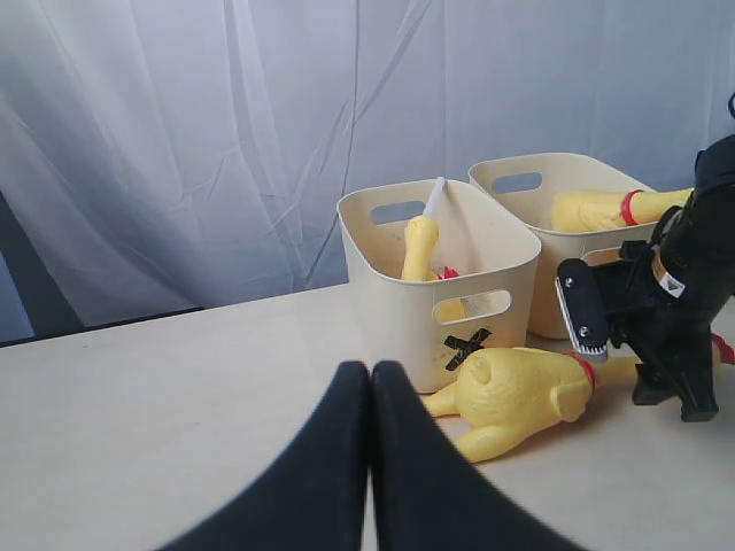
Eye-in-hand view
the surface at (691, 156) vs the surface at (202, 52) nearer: surface at (202, 52)
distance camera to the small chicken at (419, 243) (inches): 25
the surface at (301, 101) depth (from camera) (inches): 31
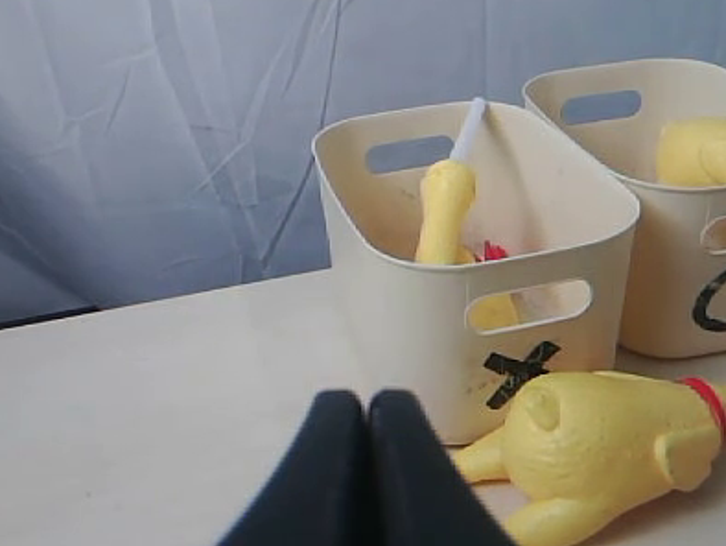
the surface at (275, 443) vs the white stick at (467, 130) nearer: surface at (275, 443)
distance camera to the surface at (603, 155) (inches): 33
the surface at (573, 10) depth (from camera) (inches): 34
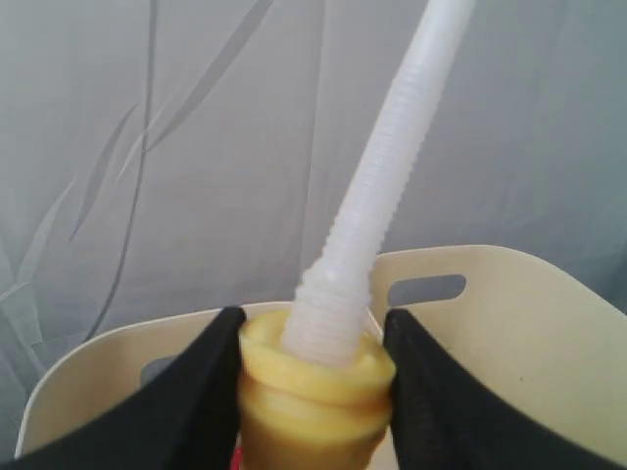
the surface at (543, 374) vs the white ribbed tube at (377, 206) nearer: white ribbed tube at (377, 206)
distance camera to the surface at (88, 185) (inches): 15
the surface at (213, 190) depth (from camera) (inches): 16
